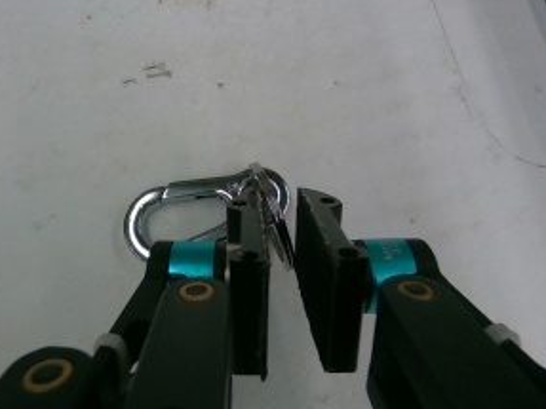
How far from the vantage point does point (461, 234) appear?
0.133 metres

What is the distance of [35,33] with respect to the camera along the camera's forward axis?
0.129 meters

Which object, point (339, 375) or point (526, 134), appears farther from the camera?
point (526, 134)

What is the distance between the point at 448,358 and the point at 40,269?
10.6cm

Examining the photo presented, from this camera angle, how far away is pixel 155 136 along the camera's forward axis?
12.6 cm

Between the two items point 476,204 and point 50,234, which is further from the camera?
point 476,204

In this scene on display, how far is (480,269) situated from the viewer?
5.16 inches

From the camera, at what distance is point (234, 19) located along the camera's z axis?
0.458 ft

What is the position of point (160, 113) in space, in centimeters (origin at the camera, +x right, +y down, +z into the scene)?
(-3.6, -2.9, 12.8)

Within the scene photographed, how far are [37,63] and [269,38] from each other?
0.249 feet

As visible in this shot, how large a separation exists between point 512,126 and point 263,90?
0.275 feet

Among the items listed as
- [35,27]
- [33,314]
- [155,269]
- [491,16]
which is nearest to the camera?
[155,269]

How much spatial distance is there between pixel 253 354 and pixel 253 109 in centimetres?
8.3

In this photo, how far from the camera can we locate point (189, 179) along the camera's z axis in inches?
4.90

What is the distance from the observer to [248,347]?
0.238 ft

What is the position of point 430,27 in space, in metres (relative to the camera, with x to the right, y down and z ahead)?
(0.055, -0.062, 0.149)

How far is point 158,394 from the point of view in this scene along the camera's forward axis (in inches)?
1.81

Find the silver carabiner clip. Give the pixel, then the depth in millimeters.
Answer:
(162, 206), 121 millimeters
